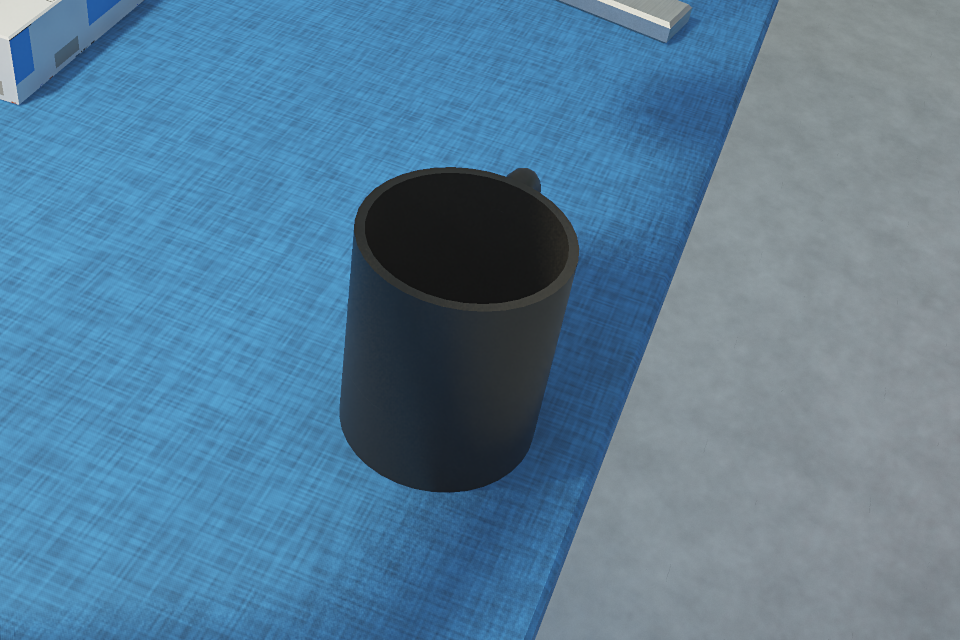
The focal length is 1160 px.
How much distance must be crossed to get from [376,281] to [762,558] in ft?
2.993

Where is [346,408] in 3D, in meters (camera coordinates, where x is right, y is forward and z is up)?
(-0.042, 0.364, -0.028)

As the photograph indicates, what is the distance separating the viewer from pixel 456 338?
315mm

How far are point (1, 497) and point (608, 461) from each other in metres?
0.915

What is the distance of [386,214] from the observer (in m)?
0.349

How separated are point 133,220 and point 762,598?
83.7 centimetres

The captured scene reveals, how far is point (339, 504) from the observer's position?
352mm

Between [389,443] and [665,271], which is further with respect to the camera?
[665,271]

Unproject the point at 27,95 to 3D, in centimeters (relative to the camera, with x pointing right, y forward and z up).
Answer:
(-18.8, 48.1, 9.3)

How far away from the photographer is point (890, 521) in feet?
3.929

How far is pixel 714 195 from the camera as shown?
158.6 cm

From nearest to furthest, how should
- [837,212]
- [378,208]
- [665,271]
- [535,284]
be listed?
[378,208] < [535,284] < [665,271] < [837,212]

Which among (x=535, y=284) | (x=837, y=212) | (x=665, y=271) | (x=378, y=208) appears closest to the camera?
(x=378, y=208)

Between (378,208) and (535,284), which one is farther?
(535,284)

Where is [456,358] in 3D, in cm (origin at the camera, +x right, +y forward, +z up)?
(-0.7, 32.0, -1.1)

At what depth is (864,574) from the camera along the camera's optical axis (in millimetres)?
1142

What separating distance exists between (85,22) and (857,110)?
1.523 metres

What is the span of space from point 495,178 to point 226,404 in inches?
4.49

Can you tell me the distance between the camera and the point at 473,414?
13.28 inches

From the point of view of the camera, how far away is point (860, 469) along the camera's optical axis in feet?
4.087

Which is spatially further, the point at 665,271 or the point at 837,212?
the point at 837,212

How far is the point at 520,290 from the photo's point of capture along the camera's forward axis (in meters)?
0.373

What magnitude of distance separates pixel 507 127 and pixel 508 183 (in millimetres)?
169
